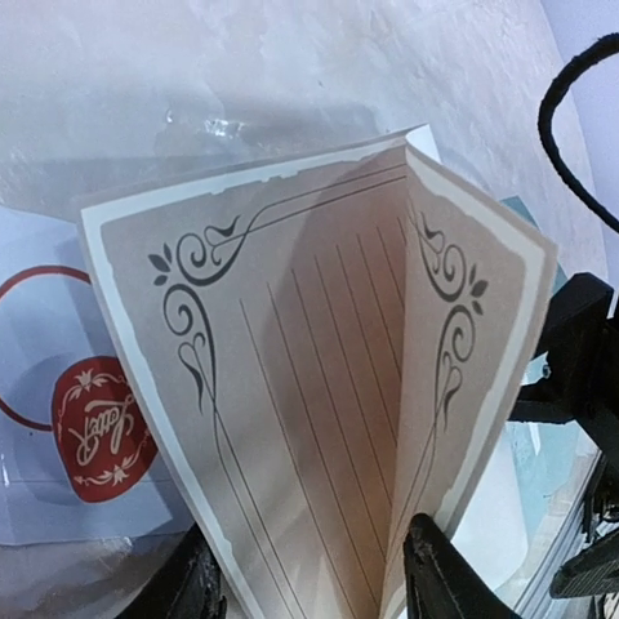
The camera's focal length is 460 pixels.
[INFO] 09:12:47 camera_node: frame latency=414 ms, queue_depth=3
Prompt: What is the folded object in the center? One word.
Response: Paper

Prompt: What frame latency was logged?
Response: 414 ms

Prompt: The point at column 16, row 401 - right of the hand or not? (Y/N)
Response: N

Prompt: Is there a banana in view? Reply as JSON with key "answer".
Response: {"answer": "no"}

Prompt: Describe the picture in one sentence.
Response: Black gripper fingers reach toward a folded sheet of lined stationery with ornate scroll borders, next to a pale item with a red "Letter" label on a light, shiny surface.

